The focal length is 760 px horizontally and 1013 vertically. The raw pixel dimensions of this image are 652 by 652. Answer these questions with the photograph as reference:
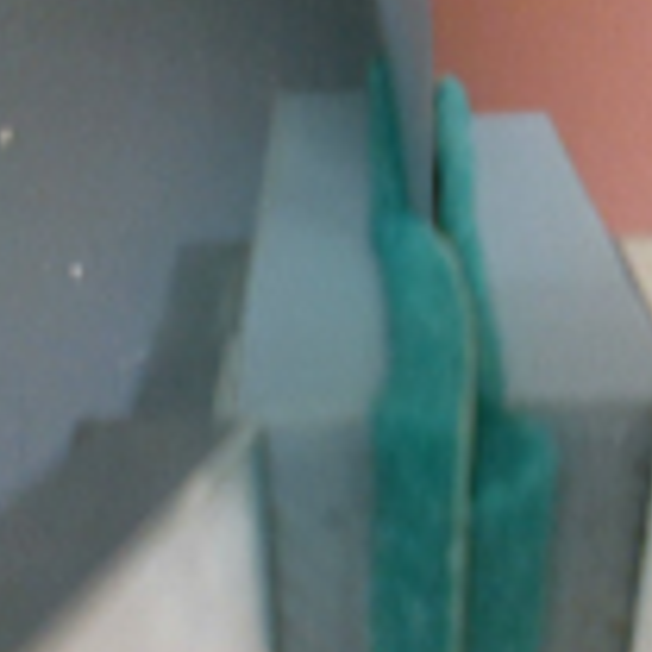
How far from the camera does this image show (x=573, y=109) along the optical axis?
0.14 m

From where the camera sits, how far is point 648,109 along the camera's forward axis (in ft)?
0.44

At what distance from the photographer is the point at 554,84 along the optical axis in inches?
5.27

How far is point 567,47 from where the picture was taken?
0.13 meters

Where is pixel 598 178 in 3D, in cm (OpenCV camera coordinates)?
(4.9, -2.0, 13.8)

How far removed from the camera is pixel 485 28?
0.13m

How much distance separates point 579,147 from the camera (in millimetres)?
136

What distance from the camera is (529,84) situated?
0.13 m

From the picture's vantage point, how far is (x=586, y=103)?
5.29 inches

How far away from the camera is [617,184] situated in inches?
5.44

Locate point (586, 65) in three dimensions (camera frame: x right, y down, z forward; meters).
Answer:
(0.045, -0.034, 0.133)
